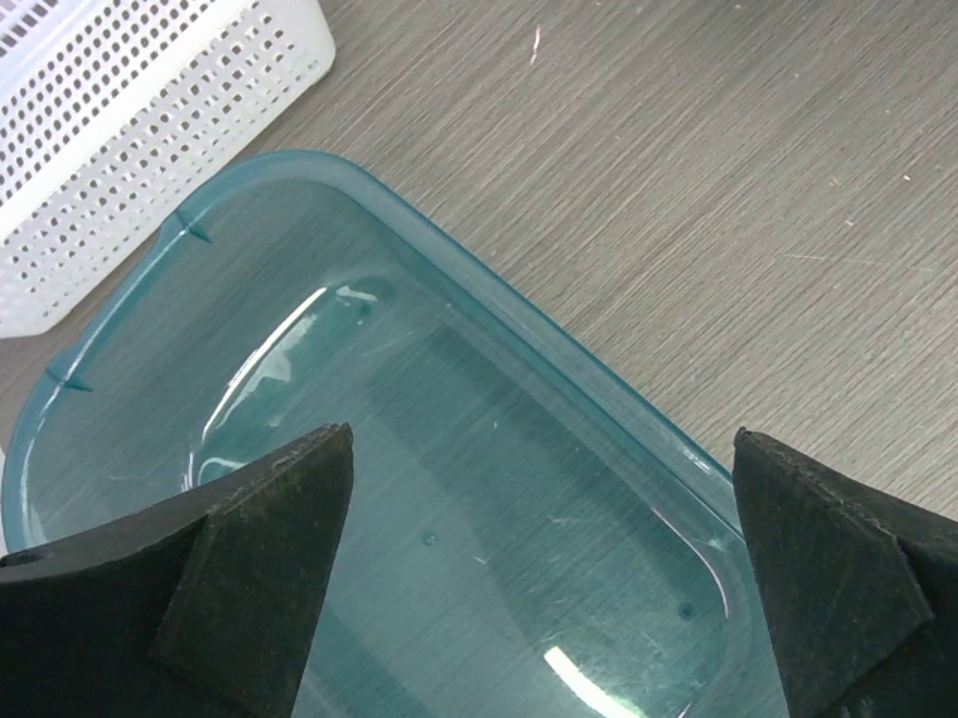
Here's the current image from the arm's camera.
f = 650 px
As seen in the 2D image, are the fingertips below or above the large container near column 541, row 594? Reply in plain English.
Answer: The fingertips appear above the large container near column 541, row 594 in the 2D image.
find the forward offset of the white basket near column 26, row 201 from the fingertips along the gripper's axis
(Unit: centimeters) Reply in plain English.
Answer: Along the tool axis, the white basket near column 26, row 201 sits beyond the tool tip by 17.5 centimeters.
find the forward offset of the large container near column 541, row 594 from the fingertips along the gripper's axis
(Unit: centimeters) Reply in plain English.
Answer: Along the tool axis, the large container near column 541, row 594 sits beyond the tool tip by 3.6 centimeters.
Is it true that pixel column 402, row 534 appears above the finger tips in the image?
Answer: No.
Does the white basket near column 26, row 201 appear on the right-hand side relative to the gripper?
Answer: No.
